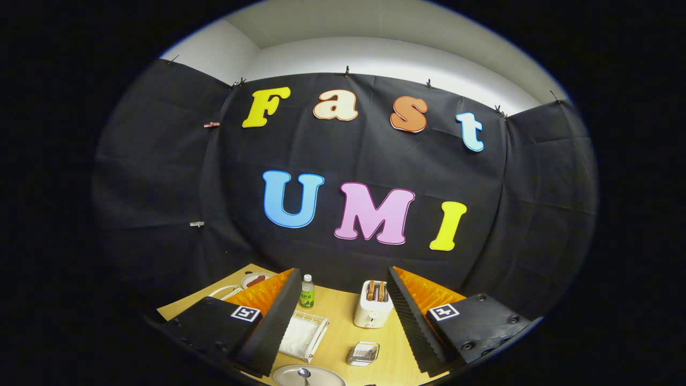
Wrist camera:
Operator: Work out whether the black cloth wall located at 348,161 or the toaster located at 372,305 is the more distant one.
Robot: black cloth wall
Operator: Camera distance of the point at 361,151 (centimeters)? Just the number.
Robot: 82.8
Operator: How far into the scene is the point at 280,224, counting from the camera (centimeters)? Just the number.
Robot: 87.1
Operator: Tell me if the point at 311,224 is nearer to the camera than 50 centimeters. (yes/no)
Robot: No
